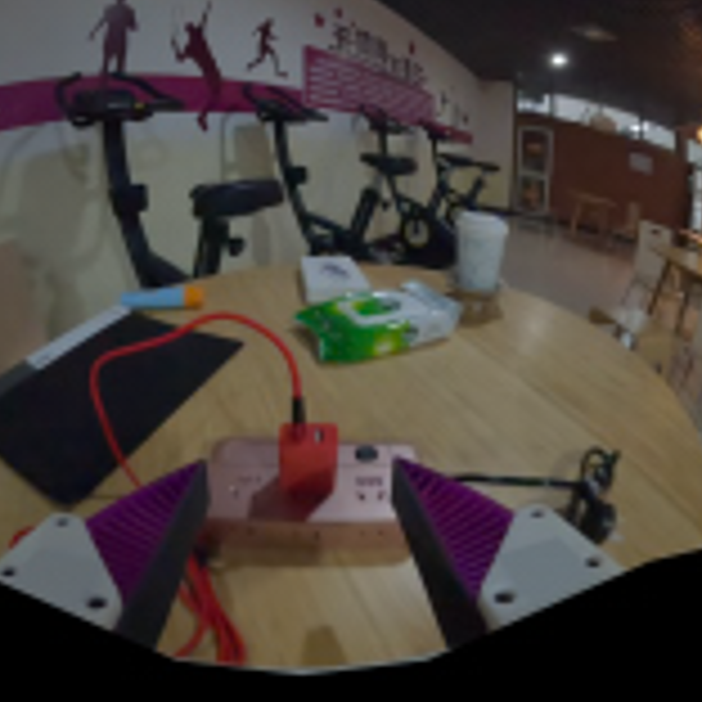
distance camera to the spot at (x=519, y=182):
6.38 metres
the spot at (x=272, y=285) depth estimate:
0.70 metres
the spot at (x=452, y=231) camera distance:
2.97 metres
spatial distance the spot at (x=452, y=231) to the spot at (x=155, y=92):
2.38 metres
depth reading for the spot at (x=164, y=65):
1.48 metres
